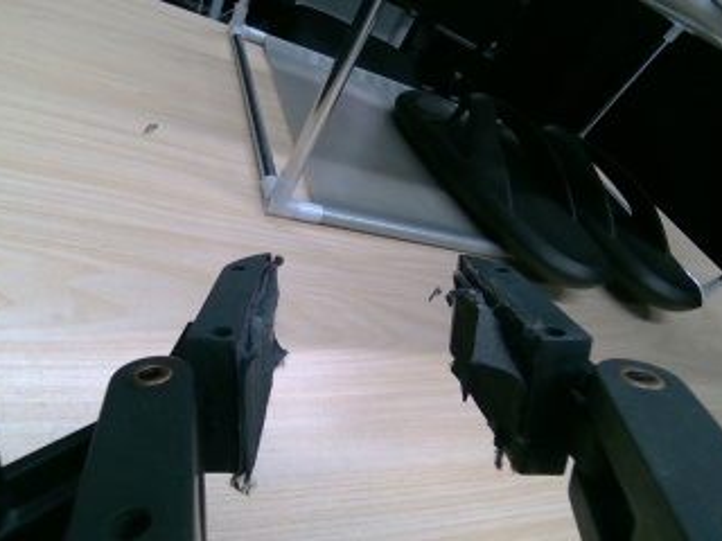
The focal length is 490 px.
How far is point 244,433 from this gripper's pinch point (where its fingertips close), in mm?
46

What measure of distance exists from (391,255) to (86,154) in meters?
0.188

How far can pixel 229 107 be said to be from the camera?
0.354 metres

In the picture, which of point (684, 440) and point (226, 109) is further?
point (226, 109)

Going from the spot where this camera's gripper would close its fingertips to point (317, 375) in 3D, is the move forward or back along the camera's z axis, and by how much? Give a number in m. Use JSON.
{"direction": "forward", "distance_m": 0.112}

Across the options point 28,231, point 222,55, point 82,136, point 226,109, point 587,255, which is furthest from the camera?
point 222,55

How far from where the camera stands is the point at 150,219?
24.0 centimetres

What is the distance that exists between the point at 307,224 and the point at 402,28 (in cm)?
204.4

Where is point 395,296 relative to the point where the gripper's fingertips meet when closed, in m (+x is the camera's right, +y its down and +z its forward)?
(0.019, 0.009, 0.180)

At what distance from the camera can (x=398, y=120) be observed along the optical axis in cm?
46.9

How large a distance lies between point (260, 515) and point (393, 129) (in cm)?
36.6

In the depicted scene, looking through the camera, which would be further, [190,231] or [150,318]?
[190,231]

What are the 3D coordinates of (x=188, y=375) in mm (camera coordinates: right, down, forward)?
(-25, 15, 68)

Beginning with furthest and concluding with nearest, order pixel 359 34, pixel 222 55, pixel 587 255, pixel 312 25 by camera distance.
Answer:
pixel 312 25 > pixel 222 55 > pixel 587 255 > pixel 359 34

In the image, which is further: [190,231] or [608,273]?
[608,273]

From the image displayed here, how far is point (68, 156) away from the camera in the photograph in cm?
24.2

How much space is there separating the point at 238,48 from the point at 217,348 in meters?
0.410

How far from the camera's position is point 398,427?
22.7cm

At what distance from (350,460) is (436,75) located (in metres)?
2.112

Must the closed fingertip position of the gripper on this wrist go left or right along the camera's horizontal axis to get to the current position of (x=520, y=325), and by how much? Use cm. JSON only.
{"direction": "right", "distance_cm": 2.5}

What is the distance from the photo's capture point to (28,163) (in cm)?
22.5

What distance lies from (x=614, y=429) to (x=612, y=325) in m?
0.387

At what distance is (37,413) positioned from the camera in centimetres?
15.5

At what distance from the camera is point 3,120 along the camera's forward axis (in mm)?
237

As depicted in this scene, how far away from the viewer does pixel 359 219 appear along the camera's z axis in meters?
0.316

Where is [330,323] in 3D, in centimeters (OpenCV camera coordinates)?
(-1.6, 2.7, 25.2)

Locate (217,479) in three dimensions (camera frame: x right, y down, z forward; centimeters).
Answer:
(-5.1, 7.5, 17.1)
